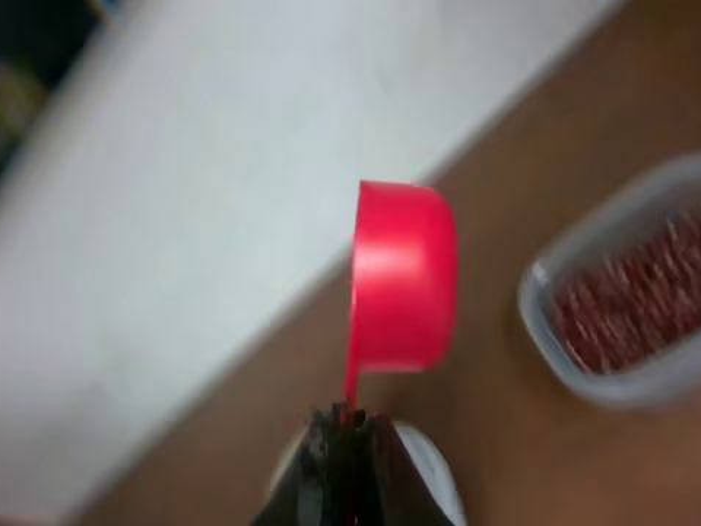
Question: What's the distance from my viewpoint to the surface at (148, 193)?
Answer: 60.0 centimetres.

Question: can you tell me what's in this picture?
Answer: a dark gripper holds up a red scoop over a brown surface, with a clear container of reddish-brown bits on the right and a pale round object partly hidden behind the gripper.

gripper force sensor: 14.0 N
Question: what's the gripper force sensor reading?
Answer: the gripper force sensor reads 14.0 N.

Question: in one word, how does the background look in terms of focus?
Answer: blurry

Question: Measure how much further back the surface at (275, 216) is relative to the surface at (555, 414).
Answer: 29.5 centimetres.

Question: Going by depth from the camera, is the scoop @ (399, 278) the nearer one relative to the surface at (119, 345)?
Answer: Yep.

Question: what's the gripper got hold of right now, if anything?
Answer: a red measuring cup or scoop

